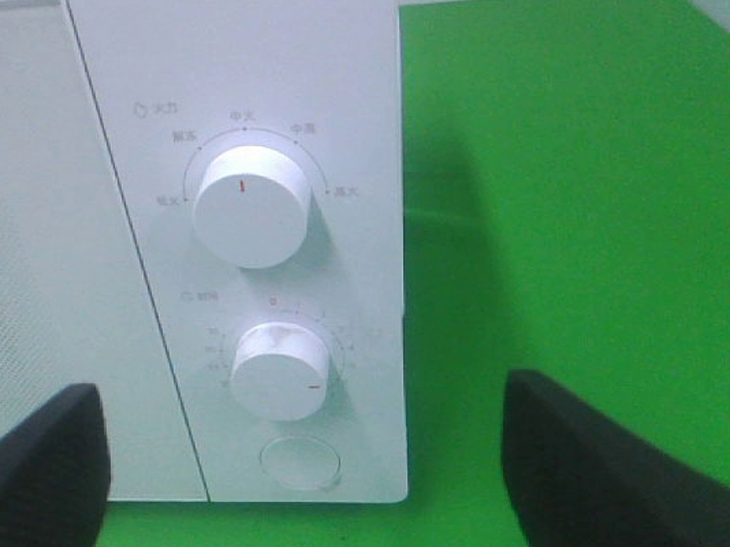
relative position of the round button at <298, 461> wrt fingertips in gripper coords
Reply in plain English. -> Measured from the fingertips in the gripper frame, the round button at <298, 461> lies 0.6cm right, 12.4cm down and 14.7cm forward.
